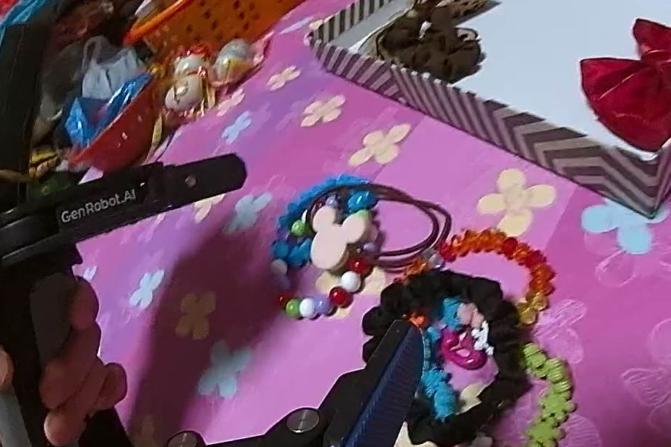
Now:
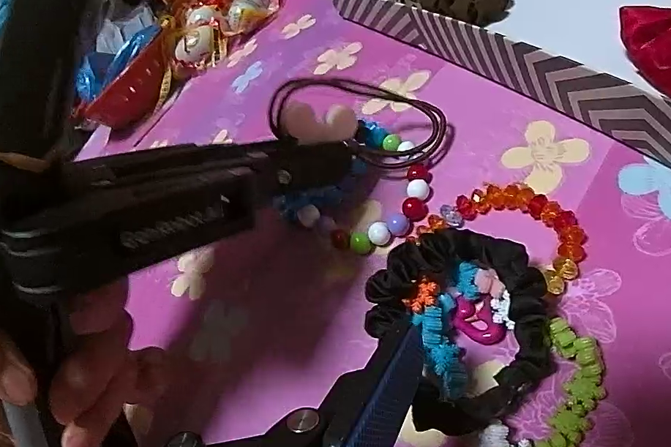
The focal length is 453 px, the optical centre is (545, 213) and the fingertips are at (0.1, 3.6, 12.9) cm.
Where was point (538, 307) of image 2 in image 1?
[514, 334]
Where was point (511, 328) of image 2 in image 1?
[491, 354]
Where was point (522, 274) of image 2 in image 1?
[498, 307]
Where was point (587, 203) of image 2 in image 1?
[554, 242]
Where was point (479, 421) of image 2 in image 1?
[466, 434]
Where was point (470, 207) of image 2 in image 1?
[451, 250]
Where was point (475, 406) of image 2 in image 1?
[463, 421]
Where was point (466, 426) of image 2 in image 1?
[455, 439]
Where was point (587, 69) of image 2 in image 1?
[549, 124]
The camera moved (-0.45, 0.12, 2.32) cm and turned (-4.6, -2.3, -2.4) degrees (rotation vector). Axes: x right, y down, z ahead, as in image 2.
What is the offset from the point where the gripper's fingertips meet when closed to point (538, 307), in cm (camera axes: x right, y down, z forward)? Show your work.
Same point in image 1: (514, 334)
Lens distortion: too large to triangulate
Depth ≈ 13.6 cm
Right of the camera = (x − centre x) × depth ÷ focal length = (538 − 545) × 13.6 ÷ 453 = -0.2 cm
Down from the camera = (y − centre y) × depth ÷ focal length = (307 − 213) × 13.6 ÷ 453 = 2.8 cm
From the fingertips = (right, down, depth) − fingertips = (-0.2, 2.8, 13.6) − (0.1, 3.6, 12.9) = (-0.3, -0.8, 0.7) cm
Would the fingertips close on that exact spot? maybe
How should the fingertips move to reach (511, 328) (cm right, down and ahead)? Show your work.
Same point in image 1: (491, 354)
Lens distortion: too large to triangulate
Depth ≈ 14.5 cm
Right of the camera = (x − centre x) × depth ÷ focal length = (511 − 545) × 14.5 ÷ 453 = -1.1 cm
Down from the camera = (y − centre y) × depth ÷ focal length = (328 − 213) × 14.5 ÷ 453 = 3.7 cm
From the fingertips = (right, down, depth) − fingertips = (-1.1, 3.7, 14.5) − (0.1, 3.6, 12.9) = (-1.2, 0.1, 1.6) cm
Would the fingertips close on that exact spot? maybe
